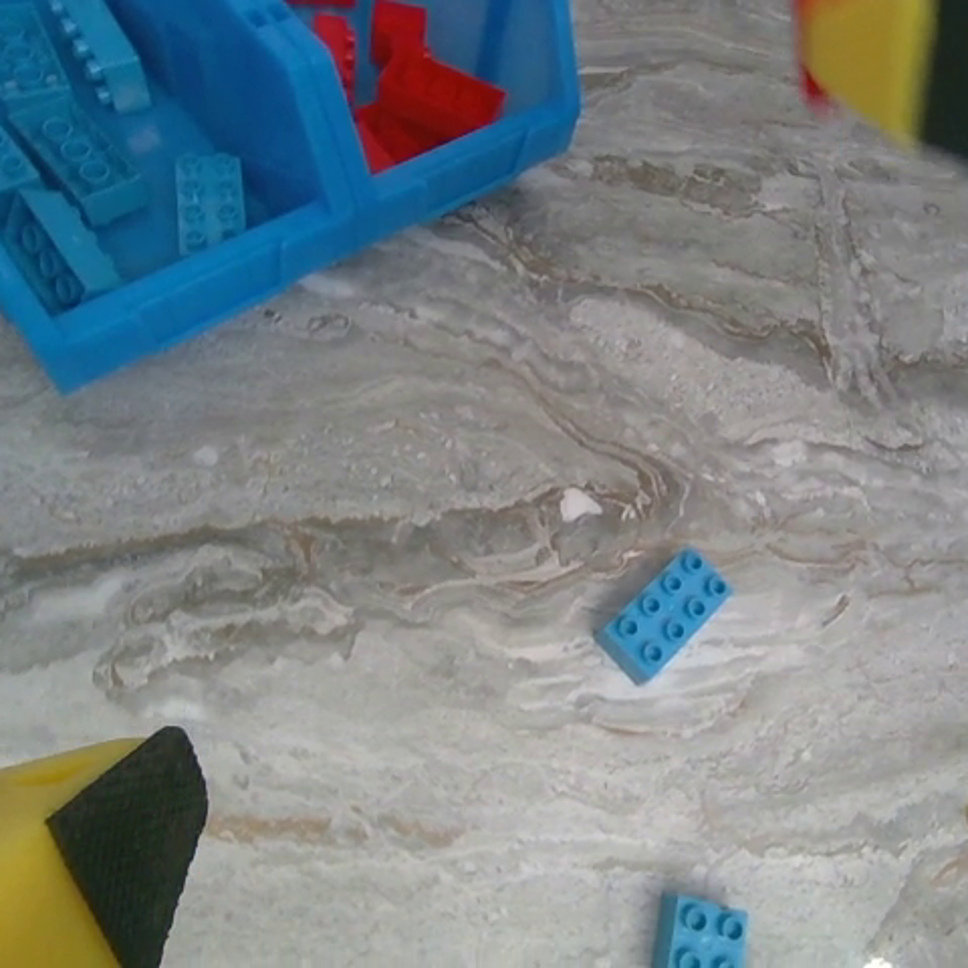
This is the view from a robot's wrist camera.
**remaining gripper advance to the blue bin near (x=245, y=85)?
Options: 33.8 cm | 65.1 cm**
33.8 cm

**How far left or right should I steer the arm to line up with the light blue studded plastic brick near (x=648, y=634)?
Options: right by 3.4 cm | left by 3.4 cm**
right by 3.4 cm

**The blue bin, relative to the gripper: left side or right side?
Options: left | right**
left

